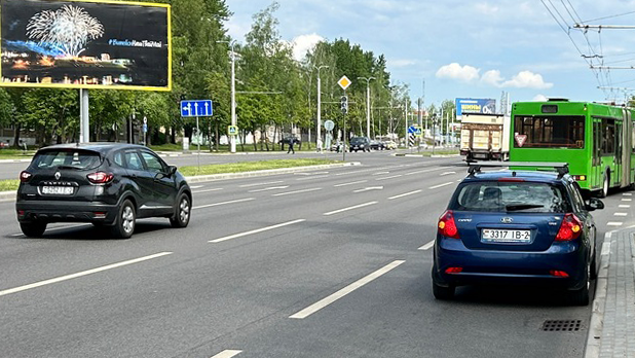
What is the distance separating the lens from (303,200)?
25411 millimetres

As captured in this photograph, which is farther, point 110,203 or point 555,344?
point 110,203

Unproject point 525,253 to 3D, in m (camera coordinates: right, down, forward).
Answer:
(2.02, 0.72, 9.28)

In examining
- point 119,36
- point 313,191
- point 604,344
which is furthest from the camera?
point 119,36

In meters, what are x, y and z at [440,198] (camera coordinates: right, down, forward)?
(3.43, 0.52, 26.54)

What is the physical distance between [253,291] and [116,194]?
5.87 m

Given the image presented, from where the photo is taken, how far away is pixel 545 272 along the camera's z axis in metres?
9.25

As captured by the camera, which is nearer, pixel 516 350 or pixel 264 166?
pixel 516 350

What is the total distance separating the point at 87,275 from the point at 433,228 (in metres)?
7.99

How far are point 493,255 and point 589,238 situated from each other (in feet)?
4.56

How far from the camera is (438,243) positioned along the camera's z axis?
31.6 feet

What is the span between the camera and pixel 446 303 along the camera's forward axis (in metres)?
9.76

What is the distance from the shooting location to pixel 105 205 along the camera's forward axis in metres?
15.2

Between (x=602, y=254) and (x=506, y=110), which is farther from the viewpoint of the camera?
(x=506, y=110)

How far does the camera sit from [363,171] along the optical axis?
47897 millimetres

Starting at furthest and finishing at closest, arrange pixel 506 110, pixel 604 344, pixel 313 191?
pixel 506 110, pixel 313 191, pixel 604 344

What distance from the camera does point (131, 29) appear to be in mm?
35070

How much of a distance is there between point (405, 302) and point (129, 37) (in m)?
27.3

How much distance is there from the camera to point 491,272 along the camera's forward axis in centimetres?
940

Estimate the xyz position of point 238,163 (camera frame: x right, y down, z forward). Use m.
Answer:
(-4.35, -0.90, 52.07)

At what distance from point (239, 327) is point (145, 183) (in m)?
8.45

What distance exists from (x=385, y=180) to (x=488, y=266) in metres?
28.2

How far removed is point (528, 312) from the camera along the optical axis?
370 inches
